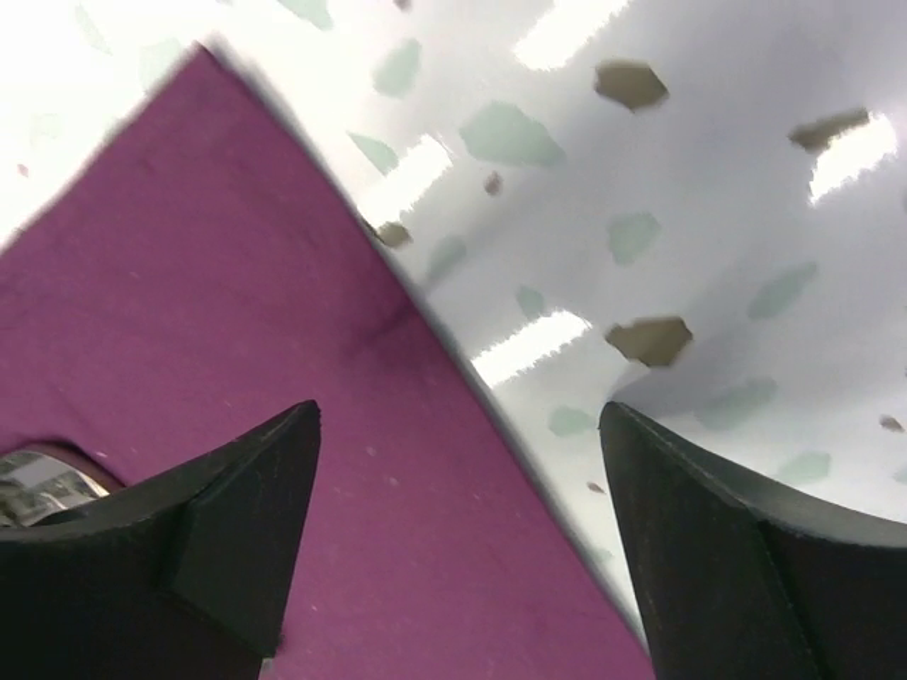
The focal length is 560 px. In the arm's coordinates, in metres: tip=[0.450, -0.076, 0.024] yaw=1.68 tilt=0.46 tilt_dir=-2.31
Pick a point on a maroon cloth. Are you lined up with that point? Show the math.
Maroon cloth: at (200, 289)
Where the gripper would land: (473, 389)
Gap right in the image ~ -0.087 m
Gap up in the image ~ 0.021 m
Image right, in the arm's axes = (cos(yaw), sin(yaw)) = (cos(1.68), sin(1.68)) = (-0.109, 0.994)
Image up, in the arm's axes = (-sin(yaw), cos(yaw)) = (-0.994, -0.109)
Move = gap right * image right + gap up * image up = -0.087 * (-0.109, 0.994) + 0.021 * (-0.994, -0.109) = (-0.011, -0.089) m
Goal = tip + move = (0.450, -0.076) + (-0.011, -0.089) = (0.439, -0.165) m
Length of the move = sqrt((-0.011)**2 + (-0.089)**2) = 0.090 m
Lined up (within 0.02 m)? 0.090 >= 0.02, so no
